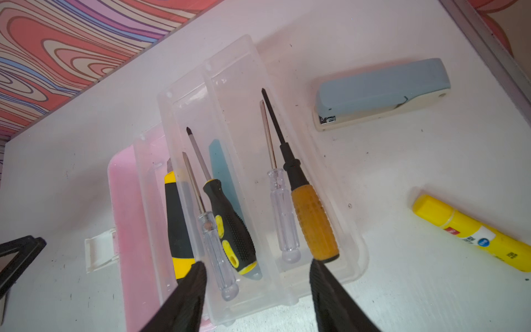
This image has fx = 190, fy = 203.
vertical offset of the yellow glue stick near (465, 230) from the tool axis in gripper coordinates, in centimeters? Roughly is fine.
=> Down: 6 centimeters
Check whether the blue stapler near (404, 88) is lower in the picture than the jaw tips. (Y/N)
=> N
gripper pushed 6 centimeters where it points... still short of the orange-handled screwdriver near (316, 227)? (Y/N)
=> N
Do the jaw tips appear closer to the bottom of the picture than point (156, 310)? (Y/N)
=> N
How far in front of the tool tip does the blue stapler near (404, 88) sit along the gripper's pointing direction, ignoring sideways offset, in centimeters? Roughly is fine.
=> About 16 centimeters
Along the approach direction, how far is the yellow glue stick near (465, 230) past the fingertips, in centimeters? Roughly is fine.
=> About 8 centimeters
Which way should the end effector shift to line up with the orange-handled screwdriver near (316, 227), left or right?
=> Right
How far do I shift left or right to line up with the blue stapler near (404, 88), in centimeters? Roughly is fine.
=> Right: 18 centimeters
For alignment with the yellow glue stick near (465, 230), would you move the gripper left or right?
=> Right
